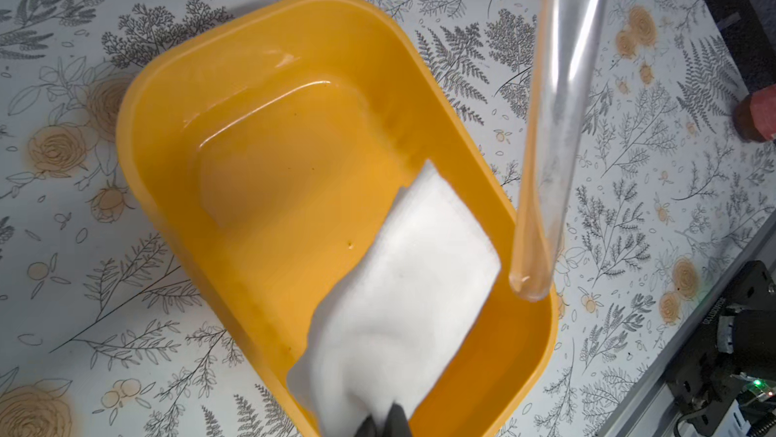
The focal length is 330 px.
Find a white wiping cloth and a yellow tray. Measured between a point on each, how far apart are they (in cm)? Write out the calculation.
White wiping cloth: at (419, 267), depth ≈ 9.0 cm
Yellow tray: at (279, 124), depth ≈ 22.8 cm
Difference across the image ≈ 11.1 cm
Depth difference = 22.8 − 9.0 = 13.8 cm
Straight-line distance = √(difference across the image² + depth difference²) = √(11.1² + 13.8²) = 17.7 cm
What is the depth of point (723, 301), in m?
0.353
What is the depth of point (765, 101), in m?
0.378
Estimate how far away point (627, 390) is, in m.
0.300
